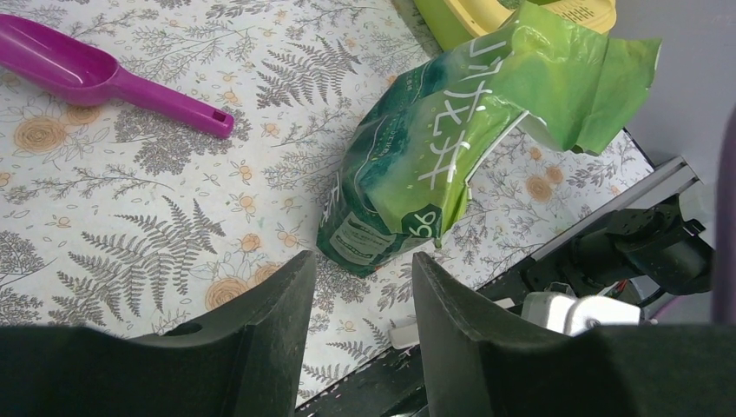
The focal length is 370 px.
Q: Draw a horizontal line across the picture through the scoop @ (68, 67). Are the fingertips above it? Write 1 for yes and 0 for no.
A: 0
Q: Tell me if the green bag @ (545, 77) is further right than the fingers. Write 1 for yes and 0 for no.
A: 1
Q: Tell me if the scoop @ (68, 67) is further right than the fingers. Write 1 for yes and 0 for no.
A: 0
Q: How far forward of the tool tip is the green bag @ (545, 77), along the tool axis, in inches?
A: roughly 6.5 in
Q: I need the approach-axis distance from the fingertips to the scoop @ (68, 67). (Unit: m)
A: roughly 0.241 m
